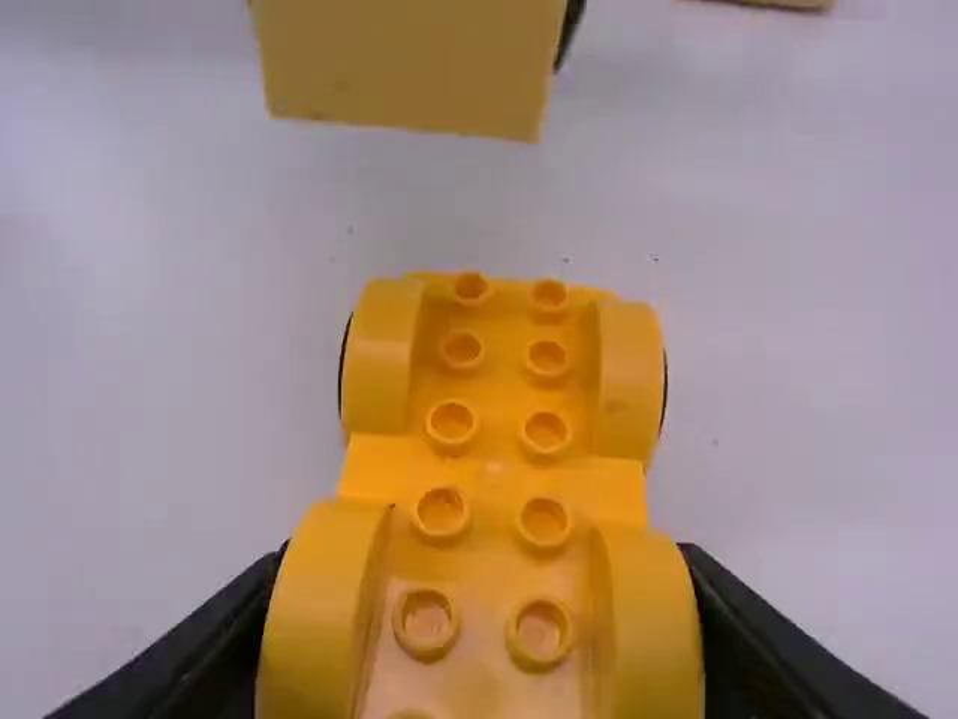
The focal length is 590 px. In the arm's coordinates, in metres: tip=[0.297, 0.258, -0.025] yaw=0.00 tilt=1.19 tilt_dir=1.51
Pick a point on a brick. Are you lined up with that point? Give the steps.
Brick: pixel (403, 69)
Spot straight below the gripper: (485, 582)
Offset right in the picture ≈ -0.018 m
Offset up in the picture ≈ 0.029 m
Picture right, in the arm's axes = (cos(yaw), sin(yaw)) = (cos(0.00), sin(0.00)) = (1.000, 0.000)
Picture up, in the arm's axes = (-sin(yaw), cos(yaw)) = (0.000, 1.000)
Move = offset right * picture right + offset up * picture up = -0.018 * (1.000, 0.000) + 0.029 * (0.000, 1.000) = (-0.018, 0.029) m
New position = tip + move = (0.297, 0.258) + (-0.018, 0.029) = (0.279, 0.287) m
Distance to move = sqrt((-0.018)^2 + 0.029^2) = 0.034 m
Lined up (within 0.02 m)? 0.034 >= 0.02, so no
